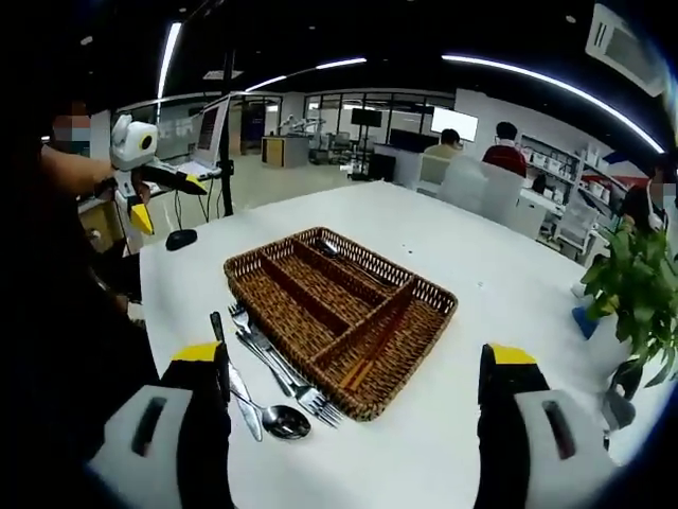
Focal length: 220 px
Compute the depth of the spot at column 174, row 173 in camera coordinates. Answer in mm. 271
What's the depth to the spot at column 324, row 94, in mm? 5694
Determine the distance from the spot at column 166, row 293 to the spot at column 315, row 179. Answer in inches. 162.1
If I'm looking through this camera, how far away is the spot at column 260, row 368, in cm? 26.1
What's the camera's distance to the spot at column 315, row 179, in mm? 4185
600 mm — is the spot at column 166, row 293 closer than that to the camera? yes
